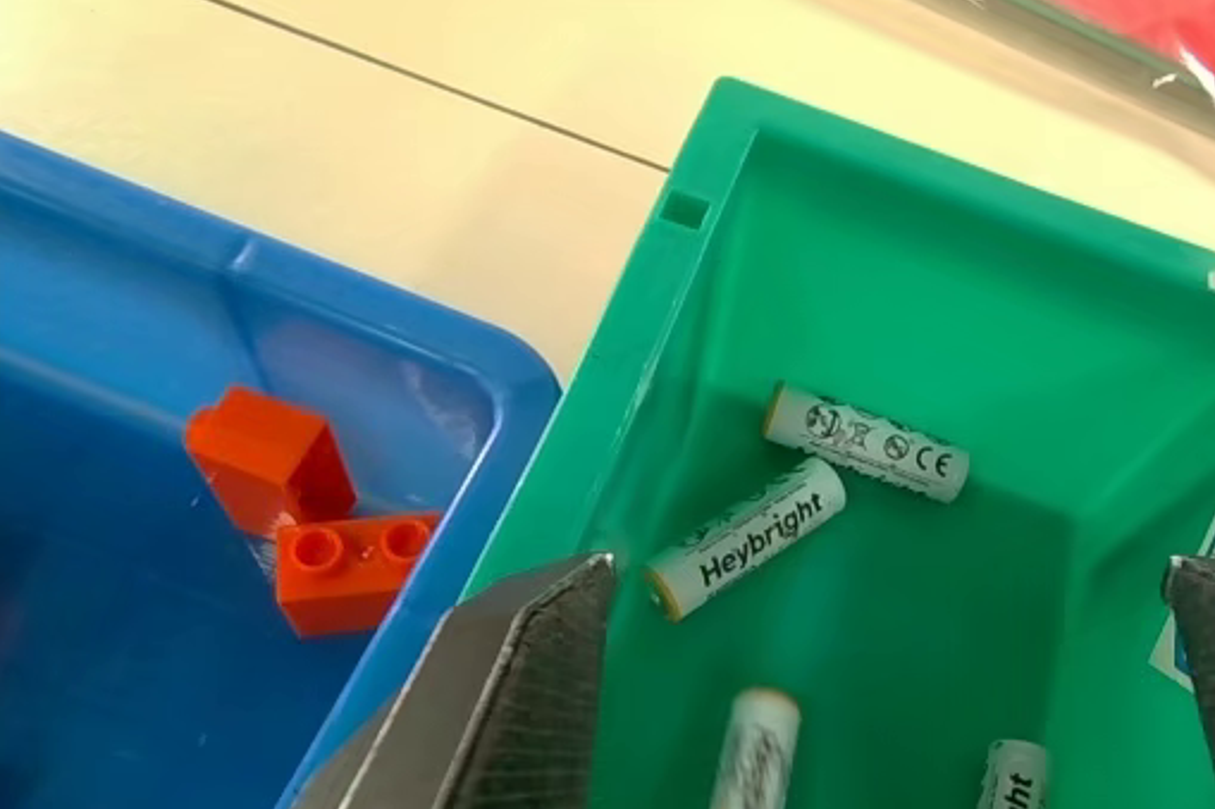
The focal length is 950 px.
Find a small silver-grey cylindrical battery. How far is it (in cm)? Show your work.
Pixel: (803, 421)
Opposite edges: (768, 407), (966, 480)
Apparent size = sqrt((966 - 768)^2 + (480 - 407)^2) = 211 px
True size: about 5.1 cm
Depth = focal length * true size / apparent size = 950 * 5.1 / 211 = 23.0 cm
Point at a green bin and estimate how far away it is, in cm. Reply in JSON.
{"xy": [815, 254], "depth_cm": 19.3}
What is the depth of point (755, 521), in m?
0.211
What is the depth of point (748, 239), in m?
0.192
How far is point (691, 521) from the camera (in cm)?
22.0
